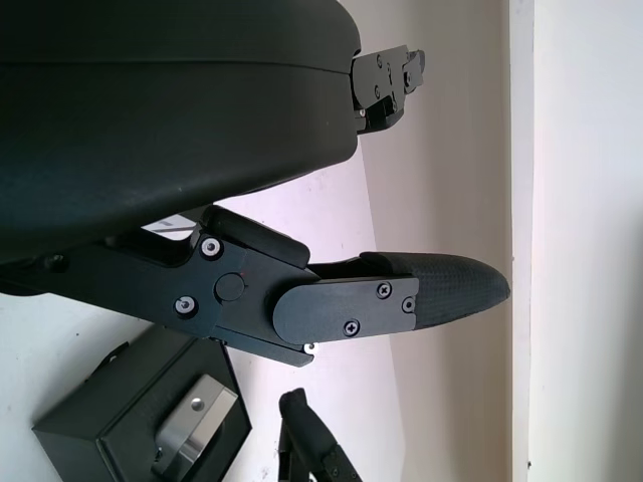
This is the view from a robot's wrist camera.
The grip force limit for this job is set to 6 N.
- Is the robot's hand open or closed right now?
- It looks open.
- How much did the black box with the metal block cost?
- Can't tell from the photo.
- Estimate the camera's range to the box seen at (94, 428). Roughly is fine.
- 15 centimeters
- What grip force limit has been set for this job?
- The grip force limit is set to 6 N.
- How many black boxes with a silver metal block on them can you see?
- Just one.
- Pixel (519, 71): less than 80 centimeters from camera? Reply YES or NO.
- YES
